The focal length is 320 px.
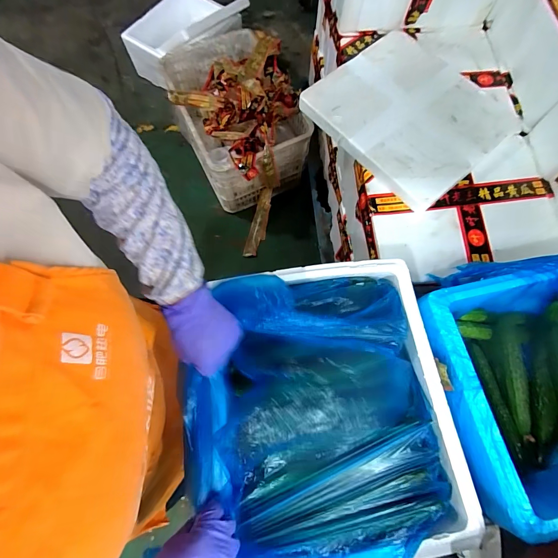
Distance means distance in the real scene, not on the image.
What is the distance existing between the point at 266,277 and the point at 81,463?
13.60 inches

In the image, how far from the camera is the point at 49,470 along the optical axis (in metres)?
0.177

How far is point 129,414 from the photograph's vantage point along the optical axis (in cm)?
23.6

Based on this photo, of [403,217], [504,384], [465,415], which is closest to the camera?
[465,415]

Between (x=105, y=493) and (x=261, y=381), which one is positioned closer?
(x=105, y=493)

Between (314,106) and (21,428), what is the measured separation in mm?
894

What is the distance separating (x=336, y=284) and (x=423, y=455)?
29.0 centimetres

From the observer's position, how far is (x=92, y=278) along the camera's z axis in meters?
0.224

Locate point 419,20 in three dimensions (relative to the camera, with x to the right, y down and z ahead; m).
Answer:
(0.417, -0.767, 0.958)

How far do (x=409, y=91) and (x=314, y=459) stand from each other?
885 millimetres

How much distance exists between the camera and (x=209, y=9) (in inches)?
67.25

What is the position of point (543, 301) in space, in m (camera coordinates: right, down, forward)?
(0.572, 0.048, 0.698)

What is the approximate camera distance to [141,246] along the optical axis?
0.360m

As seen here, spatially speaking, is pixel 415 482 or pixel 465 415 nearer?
pixel 415 482

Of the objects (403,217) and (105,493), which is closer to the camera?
(105,493)

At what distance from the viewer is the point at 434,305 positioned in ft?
1.878

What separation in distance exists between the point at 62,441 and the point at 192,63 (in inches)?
64.53

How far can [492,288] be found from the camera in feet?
1.885

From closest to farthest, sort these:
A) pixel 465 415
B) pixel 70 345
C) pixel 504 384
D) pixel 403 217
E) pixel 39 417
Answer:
pixel 39 417 → pixel 70 345 → pixel 465 415 → pixel 504 384 → pixel 403 217

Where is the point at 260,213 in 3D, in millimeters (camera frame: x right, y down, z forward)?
(-83, -286, 1416)

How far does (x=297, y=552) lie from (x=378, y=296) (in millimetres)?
387

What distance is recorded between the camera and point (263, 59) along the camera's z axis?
1306 millimetres

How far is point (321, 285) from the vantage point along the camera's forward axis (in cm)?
57.2
